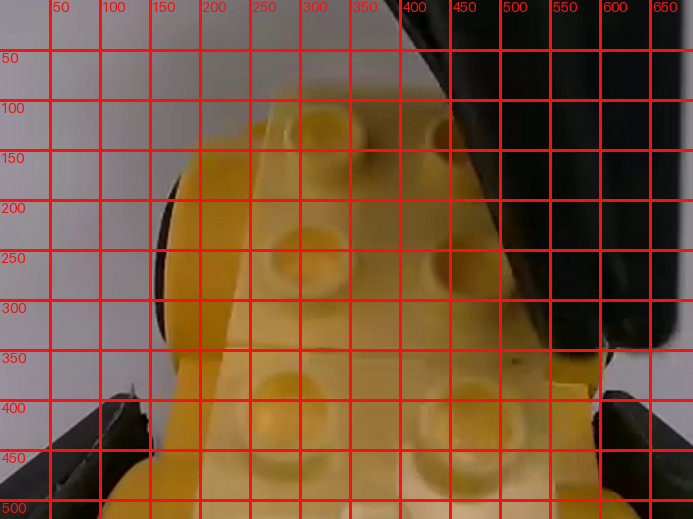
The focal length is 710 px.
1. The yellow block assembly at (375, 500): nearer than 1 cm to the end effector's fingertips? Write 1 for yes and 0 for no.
0
